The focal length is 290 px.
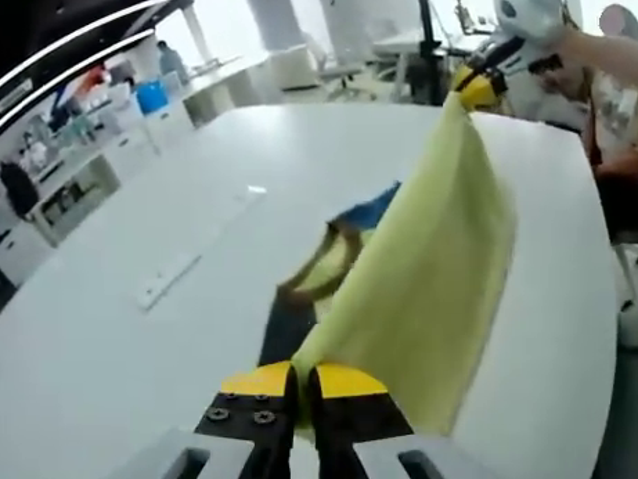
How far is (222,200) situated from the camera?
0.543 meters

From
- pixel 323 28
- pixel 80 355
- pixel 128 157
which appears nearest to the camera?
pixel 80 355

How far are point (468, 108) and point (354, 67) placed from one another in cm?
316.2

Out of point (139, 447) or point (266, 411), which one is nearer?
point (266, 411)

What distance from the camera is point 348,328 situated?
5.21 inches

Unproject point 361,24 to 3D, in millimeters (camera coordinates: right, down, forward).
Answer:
(690, -3176, 3468)

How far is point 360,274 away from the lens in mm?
144

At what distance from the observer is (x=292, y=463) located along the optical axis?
0.201 meters

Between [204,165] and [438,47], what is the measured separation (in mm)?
735

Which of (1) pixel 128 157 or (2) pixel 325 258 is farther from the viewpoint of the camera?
(1) pixel 128 157

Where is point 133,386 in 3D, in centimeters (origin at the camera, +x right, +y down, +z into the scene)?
(-23.0, 18.6, 28.0)

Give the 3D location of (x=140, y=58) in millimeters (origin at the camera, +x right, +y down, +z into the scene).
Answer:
(-3422, -3573, 4150)

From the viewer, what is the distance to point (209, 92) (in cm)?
246.1

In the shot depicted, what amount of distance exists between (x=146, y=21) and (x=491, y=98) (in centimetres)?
669.7

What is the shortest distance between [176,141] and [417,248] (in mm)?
2386

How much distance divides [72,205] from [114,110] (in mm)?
2635

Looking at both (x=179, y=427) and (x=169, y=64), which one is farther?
(x=169, y=64)

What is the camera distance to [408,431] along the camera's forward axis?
0.065 meters

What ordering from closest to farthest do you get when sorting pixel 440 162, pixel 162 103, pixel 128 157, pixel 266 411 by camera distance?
pixel 266 411 → pixel 440 162 → pixel 128 157 → pixel 162 103

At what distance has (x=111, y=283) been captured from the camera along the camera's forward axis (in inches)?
17.38

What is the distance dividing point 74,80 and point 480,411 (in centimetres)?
651.7

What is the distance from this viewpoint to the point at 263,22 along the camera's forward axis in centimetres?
327.6

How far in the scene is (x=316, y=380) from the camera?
10.3cm
